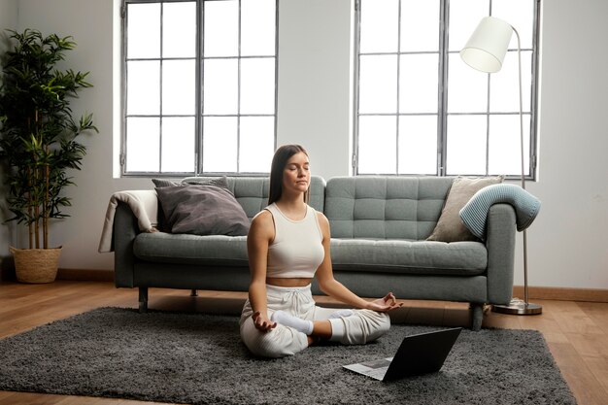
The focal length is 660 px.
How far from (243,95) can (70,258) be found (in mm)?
1978

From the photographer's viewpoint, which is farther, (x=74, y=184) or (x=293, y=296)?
(x=74, y=184)

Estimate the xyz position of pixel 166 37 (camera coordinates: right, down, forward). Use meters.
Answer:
(-1.14, -1.37, 5.50)

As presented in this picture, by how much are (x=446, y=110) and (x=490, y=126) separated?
353 millimetres

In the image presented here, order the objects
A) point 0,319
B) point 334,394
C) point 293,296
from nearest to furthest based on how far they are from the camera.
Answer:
1. point 334,394
2. point 293,296
3. point 0,319

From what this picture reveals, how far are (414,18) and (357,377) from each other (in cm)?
340

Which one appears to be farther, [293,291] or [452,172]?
[452,172]

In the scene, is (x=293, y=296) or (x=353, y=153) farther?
(x=353, y=153)

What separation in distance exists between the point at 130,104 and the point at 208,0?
1080 millimetres

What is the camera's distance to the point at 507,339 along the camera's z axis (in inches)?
126

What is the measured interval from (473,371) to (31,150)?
3883 millimetres

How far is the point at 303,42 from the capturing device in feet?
16.5

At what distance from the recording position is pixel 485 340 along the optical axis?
10.4 feet

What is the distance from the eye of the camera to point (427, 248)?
344cm

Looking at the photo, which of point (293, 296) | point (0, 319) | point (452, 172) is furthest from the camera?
point (452, 172)

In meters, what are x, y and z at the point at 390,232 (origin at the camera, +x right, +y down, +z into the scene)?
(0.54, 0.19, 4.12)

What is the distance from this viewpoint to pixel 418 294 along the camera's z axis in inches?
137

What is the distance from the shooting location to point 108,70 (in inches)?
213

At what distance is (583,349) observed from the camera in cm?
311

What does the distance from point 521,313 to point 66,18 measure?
4211 millimetres

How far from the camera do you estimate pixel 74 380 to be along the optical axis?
236 centimetres

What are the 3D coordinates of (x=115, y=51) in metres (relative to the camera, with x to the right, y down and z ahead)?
(-1.56, -1.24, 5.45)

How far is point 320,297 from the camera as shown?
14.8ft
